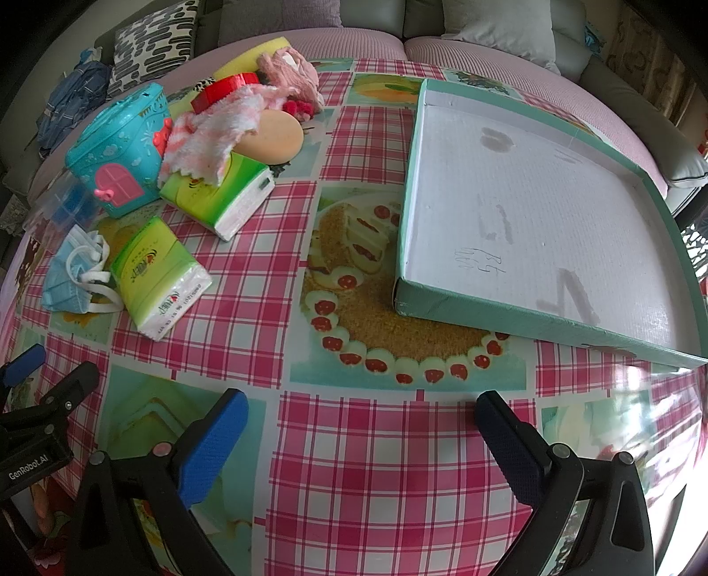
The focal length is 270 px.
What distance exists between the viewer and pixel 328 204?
139 mm

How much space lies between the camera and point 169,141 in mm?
129

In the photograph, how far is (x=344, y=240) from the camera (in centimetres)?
13.0

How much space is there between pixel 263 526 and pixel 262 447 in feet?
0.12

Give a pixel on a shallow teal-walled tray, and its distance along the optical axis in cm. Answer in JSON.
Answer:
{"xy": [508, 319], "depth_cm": 9.5}

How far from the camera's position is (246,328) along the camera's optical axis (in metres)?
0.11

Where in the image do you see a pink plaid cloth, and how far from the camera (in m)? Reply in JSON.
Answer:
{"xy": [354, 465], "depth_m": 0.090}

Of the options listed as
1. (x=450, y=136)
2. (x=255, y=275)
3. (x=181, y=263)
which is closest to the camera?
(x=181, y=263)

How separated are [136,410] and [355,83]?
0.34 m

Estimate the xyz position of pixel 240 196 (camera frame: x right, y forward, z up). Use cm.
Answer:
(-5.9, 11.7, 5.7)

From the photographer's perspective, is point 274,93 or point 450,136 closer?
point 274,93

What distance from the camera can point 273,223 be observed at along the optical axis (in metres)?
0.13

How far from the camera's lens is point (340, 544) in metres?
0.08

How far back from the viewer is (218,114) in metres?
0.11

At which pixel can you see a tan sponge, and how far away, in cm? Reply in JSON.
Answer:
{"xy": [275, 137], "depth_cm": 14.3}

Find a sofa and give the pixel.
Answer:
(371, 17)

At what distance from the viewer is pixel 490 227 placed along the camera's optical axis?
0.13 m

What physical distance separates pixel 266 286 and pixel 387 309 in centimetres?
5.6

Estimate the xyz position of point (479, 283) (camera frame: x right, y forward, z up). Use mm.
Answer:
(56, 118, 14)

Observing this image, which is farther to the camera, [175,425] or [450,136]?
[450,136]

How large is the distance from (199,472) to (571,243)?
8.30 inches
